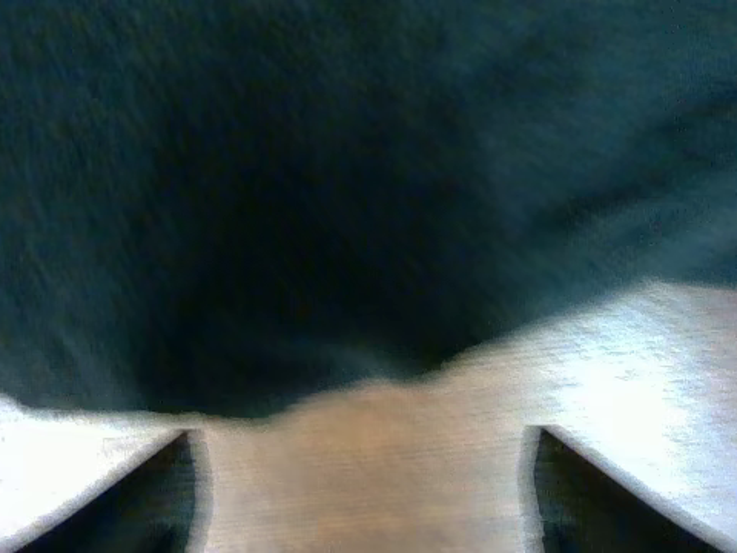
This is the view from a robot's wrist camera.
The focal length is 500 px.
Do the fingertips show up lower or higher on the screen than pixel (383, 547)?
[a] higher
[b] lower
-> a
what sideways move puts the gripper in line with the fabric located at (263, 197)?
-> left 0.013m
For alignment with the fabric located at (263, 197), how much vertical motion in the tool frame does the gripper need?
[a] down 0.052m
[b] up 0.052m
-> b
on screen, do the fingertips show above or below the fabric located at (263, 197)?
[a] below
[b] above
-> a
